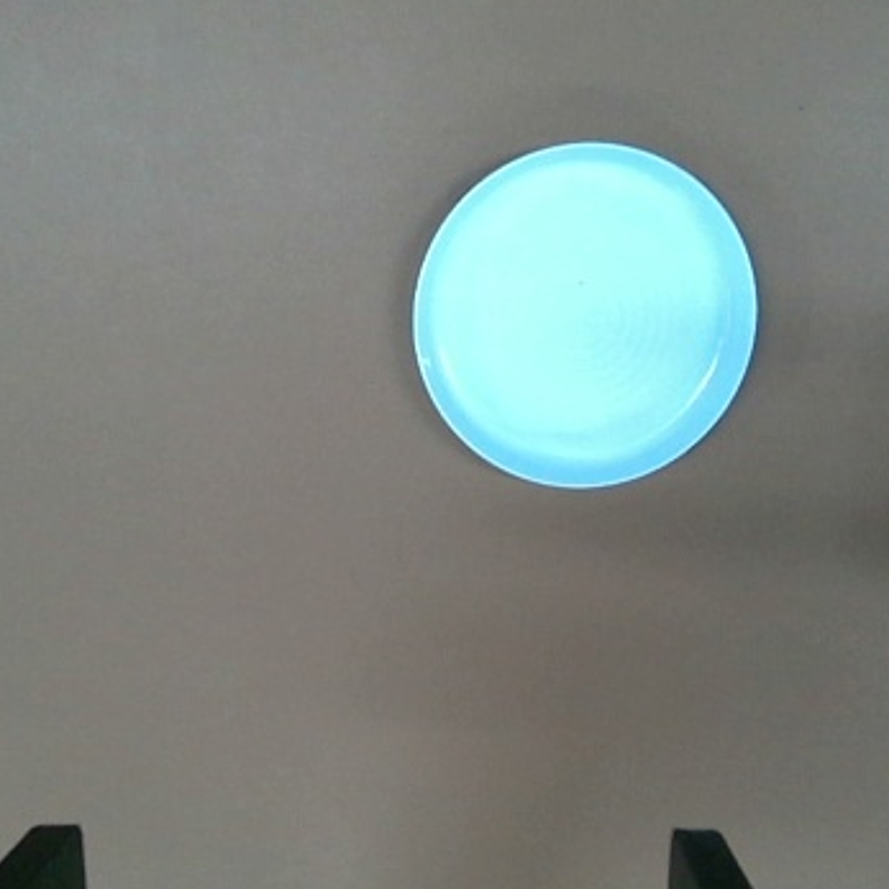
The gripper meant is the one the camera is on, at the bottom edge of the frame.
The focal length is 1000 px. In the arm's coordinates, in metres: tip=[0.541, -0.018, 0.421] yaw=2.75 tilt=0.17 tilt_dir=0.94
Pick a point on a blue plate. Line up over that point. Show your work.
Blue plate: pixel (587, 280)
Going straight down, the gripper lands at: (449, 434)
Error right in the picture ~ 0.078 m
Error up in the picture ~ 0.086 m
Picture right, in the arm's axes = (cos(yaw), sin(yaw)) = (cos(2.75), sin(2.75)) = (-0.924, 0.382)
Picture up, in the arm's axes = (-sin(yaw), cos(yaw)) = (-0.382, -0.924)
Move = error right * picture right + error up * picture up = 0.078 * (-0.924, 0.382) + 0.086 * (-0.382, -0.924) = (-0.105, -0.050) m
Goal = tip + move = (0.541, -0.018) + (-0.105, -0.050) = (0.436, -0.068) m
Length of the move = sqrt((-0.105)**2 + (-0.050)**2) = 0.116 m
Lined up already (within 0.02 m)? 0.116 >= 0.02, so no
